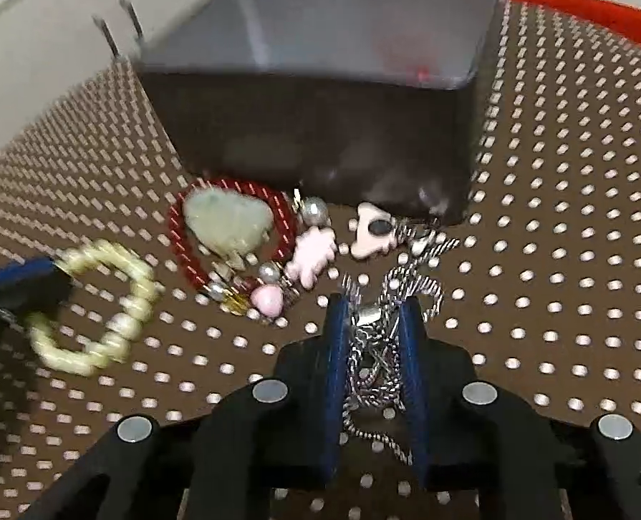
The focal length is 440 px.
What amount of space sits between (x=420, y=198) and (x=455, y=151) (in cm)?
2.8

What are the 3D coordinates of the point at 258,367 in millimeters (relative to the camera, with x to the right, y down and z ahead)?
(-22, 38, 152)

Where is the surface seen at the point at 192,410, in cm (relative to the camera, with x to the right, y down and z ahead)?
(-4.6, 5.4, 14.7)

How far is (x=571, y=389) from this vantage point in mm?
124

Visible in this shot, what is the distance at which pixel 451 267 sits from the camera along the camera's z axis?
159 millimetres

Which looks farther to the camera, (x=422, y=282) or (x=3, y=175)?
(x=3, y=175)

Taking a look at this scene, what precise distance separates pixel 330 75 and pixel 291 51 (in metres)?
0.12

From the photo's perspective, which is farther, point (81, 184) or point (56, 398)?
point (81, 184)

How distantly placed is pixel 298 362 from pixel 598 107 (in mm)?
204

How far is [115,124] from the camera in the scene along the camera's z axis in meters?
0.26

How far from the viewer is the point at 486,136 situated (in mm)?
193

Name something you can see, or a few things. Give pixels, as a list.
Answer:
- silver chain (372,362)

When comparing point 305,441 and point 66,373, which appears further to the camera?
point 66,373

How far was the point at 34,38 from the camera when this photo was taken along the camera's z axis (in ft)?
1.86

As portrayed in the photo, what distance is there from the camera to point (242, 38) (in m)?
0.22

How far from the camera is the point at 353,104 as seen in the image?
0.14m

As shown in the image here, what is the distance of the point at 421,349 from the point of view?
0.301 feet

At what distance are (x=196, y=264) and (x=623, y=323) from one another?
16.8cm
